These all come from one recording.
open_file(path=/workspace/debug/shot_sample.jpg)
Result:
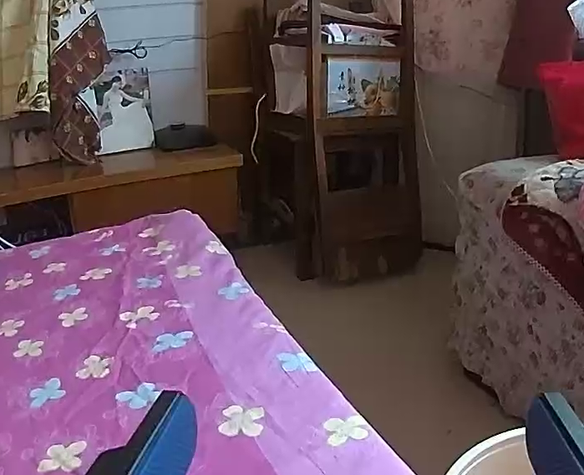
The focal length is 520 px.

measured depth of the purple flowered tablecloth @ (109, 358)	470mm
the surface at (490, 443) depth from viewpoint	442mm
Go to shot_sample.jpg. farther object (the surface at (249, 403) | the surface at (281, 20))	the surface at (281, 20)
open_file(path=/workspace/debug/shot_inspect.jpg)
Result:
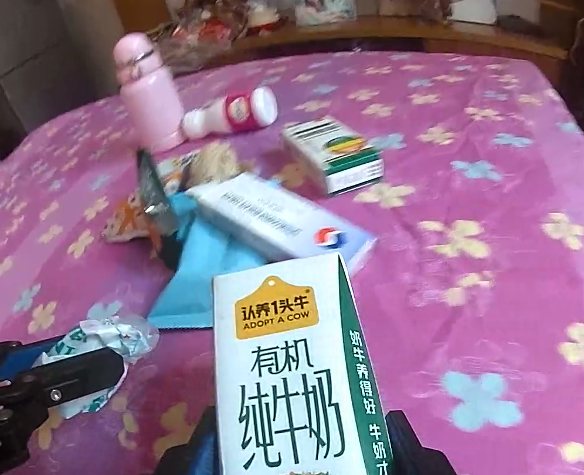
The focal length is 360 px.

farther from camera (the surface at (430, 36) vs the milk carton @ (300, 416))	the surface at (430, 36)
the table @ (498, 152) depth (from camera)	309mm
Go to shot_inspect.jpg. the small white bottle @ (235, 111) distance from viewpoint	403mm
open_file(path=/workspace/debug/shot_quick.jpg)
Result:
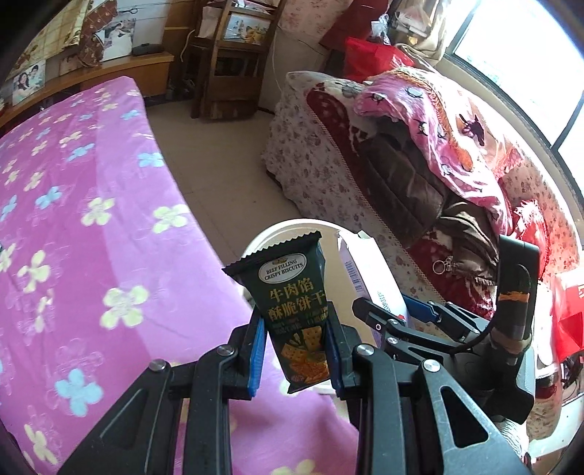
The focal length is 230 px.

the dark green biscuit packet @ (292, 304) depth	103mm
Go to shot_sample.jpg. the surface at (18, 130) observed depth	1548mm
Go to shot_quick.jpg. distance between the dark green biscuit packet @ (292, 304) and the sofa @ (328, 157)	625mm
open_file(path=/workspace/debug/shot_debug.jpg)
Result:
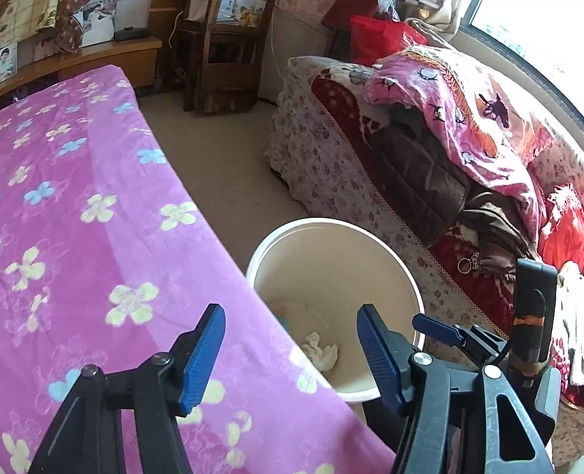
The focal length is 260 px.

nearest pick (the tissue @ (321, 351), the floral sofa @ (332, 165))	the tissue
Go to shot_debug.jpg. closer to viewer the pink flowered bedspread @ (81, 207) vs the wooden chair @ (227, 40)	the pink flowered bedspread
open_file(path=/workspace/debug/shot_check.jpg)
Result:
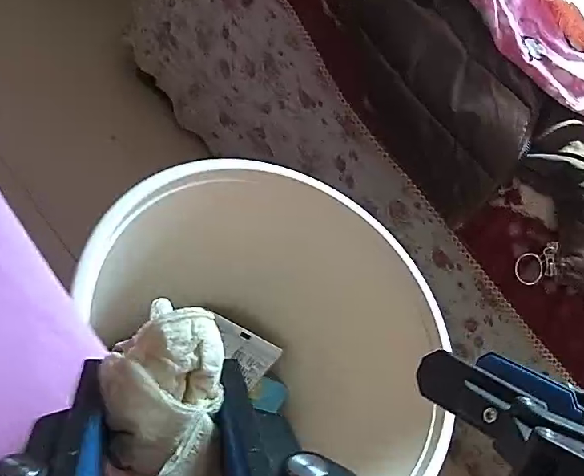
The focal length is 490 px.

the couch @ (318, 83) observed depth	623mm
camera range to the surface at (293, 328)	460mm
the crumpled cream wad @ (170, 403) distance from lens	94mm
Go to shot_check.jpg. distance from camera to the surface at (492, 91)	510mm
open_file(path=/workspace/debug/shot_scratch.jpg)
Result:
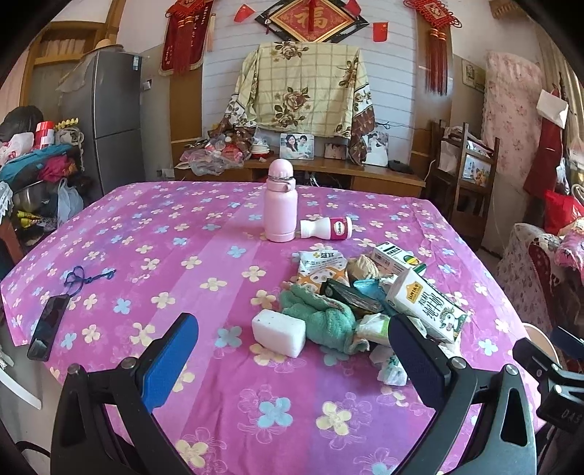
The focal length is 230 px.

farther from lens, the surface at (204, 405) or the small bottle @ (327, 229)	the small bottle @ (327, 229)
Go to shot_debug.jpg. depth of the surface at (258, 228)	832mm
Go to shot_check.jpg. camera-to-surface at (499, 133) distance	499mm
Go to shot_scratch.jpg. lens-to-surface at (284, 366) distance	237mm
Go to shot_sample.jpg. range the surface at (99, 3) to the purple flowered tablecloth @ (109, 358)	1491mm
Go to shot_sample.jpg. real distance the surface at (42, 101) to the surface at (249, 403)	1288mm
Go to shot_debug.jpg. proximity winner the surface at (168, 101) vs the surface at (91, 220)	the surface at (91, 220)
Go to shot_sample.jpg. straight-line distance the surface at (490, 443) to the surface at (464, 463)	40mm
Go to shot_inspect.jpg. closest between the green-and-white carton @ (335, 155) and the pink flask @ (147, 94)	the green-and-white carton
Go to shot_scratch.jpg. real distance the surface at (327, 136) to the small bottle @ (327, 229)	1296mm
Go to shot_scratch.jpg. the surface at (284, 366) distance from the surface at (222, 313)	121mm
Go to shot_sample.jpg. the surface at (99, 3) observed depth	1542mm
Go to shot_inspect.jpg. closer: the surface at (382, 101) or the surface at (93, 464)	the surface at (93, 464)
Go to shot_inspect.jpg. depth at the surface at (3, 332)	268mm
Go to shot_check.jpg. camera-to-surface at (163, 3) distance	771mm
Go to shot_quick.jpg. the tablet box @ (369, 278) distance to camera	181mm
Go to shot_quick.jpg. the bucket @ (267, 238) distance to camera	318mm
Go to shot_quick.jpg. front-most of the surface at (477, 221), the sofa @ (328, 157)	the surface at (477, 221)
